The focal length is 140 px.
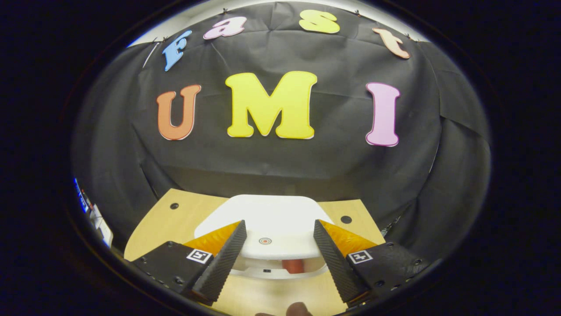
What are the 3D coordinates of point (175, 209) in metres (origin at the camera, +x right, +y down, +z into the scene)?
(-0.518, 0.257, 0.497)

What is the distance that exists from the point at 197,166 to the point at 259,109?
1.307ft

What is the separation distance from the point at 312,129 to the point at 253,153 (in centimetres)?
24.5

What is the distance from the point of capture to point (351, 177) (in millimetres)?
554

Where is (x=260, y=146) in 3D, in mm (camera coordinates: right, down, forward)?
(-81, -67, 518)

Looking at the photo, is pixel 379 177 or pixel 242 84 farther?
pixel 379 177

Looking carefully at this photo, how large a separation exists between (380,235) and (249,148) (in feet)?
2.271

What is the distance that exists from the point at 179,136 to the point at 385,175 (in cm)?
98.9

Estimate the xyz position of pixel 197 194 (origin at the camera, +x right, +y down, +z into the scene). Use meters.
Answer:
(-0.447, 0.190, 0.628)

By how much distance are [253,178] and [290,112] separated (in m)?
0.332

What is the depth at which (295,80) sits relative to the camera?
1.358ft

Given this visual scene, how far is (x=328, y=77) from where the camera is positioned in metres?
0.400

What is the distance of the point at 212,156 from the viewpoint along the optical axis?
541mm

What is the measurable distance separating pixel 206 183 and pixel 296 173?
1.424 feet

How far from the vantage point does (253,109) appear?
1.514ft

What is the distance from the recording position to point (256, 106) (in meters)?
0.457

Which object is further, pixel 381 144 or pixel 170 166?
pixel 170 166

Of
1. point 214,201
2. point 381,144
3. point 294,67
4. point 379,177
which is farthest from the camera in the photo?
point 214,201

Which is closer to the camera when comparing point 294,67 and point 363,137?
point 294,67

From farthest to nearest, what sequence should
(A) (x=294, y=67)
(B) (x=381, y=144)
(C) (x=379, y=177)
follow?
(C) (x=379, y=177) → (B) (x=381, y=144) → (A) (x=294, y=67)

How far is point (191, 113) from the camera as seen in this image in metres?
0.474

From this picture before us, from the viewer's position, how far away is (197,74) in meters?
0.408

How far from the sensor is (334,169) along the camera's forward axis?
0.533 m
